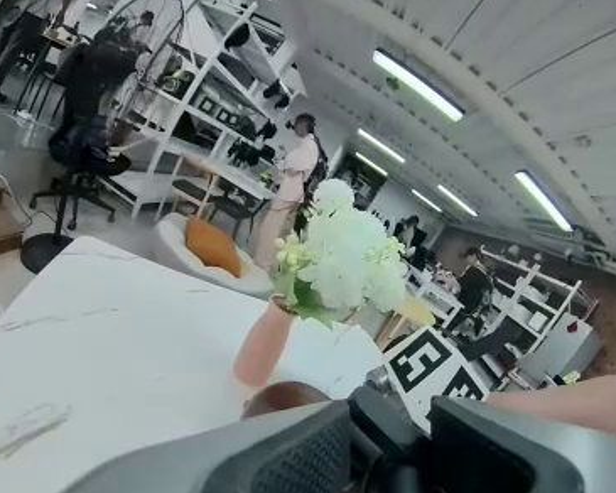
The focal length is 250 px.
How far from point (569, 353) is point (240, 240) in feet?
14.17

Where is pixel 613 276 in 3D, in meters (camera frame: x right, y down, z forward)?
(4.418, 0.308, 2.015)

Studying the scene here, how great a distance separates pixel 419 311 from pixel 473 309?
1704 mm

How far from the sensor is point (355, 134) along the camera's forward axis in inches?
207.86

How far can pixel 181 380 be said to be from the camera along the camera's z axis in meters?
0.30

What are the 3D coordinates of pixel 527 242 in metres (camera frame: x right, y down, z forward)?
(4.292, -0.199, 3.856)

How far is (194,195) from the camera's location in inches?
90.70

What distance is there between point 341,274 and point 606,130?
2.85 m

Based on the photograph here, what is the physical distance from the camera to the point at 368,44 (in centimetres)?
290.1

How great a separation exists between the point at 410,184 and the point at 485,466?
559.7 centimetres

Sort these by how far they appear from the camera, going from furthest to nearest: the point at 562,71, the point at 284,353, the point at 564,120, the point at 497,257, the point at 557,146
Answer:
the point at 497,257, the point at 557,146, the point at 564,120, the point at 562,71, the point at 284,353

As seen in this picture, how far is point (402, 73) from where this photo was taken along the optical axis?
7.862 ft

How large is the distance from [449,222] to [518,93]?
373.3cm

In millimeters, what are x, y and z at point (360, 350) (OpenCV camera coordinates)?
(121, 257, 590)

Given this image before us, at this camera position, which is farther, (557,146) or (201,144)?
(201,144)

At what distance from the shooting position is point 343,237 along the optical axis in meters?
0.22

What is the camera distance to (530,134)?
201.9cm

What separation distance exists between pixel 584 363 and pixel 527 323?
107.0 centimetres

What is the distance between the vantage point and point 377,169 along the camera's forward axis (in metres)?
5.07

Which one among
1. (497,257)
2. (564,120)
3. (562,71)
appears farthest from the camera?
(497,257)

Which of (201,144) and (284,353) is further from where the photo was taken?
(201,144)

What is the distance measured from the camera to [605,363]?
63.28 inches

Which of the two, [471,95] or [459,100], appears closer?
[471,95]
